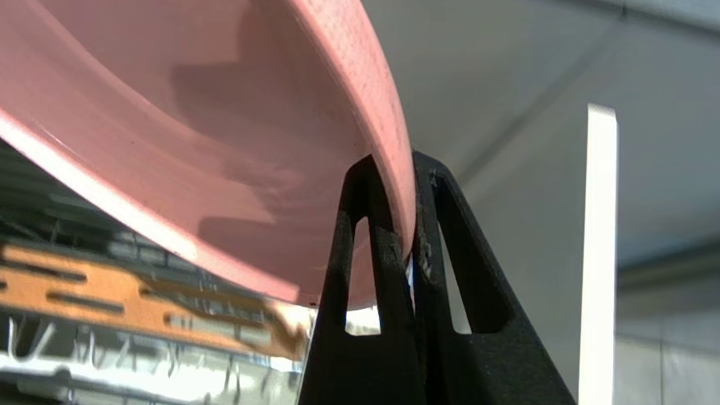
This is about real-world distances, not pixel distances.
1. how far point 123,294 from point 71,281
Approx. 4.3 centimetres
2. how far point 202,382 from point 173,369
Approx. 2.7 centimetres
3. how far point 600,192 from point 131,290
Approx. 36.1 centimetres
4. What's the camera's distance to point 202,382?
Approx. 45.6 centimetres
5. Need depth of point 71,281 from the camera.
Approx. 43.4 centimetres
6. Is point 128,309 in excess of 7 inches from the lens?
Yes
